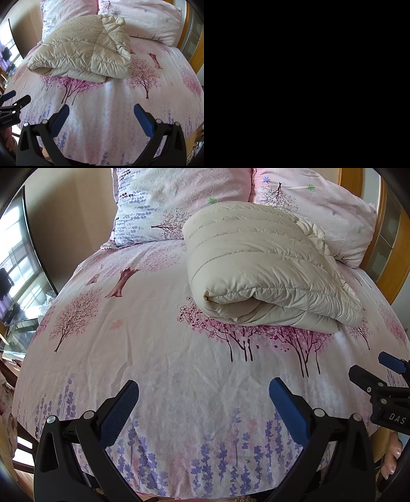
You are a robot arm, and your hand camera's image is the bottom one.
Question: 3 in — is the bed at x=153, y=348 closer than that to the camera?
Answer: nope

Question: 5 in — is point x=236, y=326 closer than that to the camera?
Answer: nope

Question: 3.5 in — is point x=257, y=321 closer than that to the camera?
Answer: nope

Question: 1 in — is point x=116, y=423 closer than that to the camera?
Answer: nope

